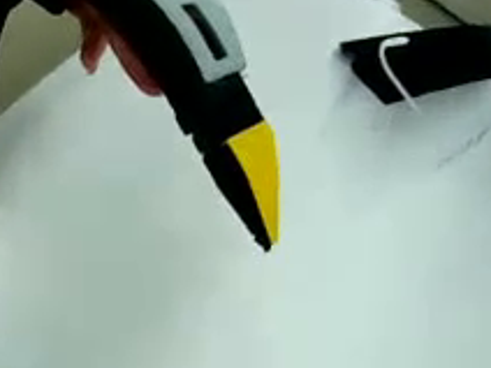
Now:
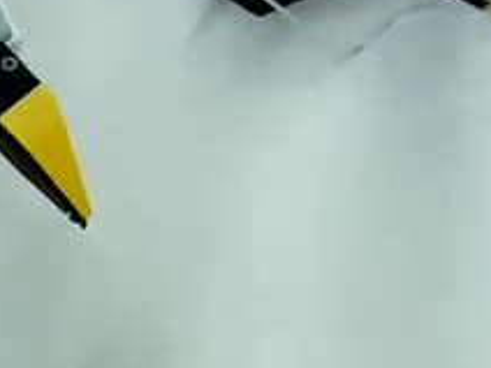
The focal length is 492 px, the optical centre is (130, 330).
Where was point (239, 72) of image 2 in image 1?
[367, 149]
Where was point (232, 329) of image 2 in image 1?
out of view
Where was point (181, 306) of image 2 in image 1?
[307, 341]
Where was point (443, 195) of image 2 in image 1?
out of view
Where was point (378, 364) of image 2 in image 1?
out of view
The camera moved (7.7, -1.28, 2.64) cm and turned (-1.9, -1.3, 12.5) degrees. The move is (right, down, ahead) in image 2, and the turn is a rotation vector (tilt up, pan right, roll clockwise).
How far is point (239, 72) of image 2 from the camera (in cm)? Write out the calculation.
Same point in image 1: (367, 149)
Lens distortion: too large to triangulate
Estimated depth ≈ 27.9 cm
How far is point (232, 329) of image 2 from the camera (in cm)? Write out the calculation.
Same point in image 1: out of view, so can't triangulate
Estimated depth ≈ 22.6 cm
